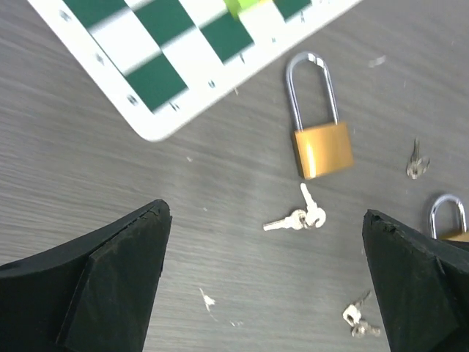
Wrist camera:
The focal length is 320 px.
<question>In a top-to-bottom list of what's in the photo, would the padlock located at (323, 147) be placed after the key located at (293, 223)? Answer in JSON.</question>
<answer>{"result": "no"}</answer>
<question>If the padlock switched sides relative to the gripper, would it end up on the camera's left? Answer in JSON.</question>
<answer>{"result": "yes"}</answer>
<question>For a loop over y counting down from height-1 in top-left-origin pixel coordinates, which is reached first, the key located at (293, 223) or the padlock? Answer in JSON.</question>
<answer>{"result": "the key"}</answer>
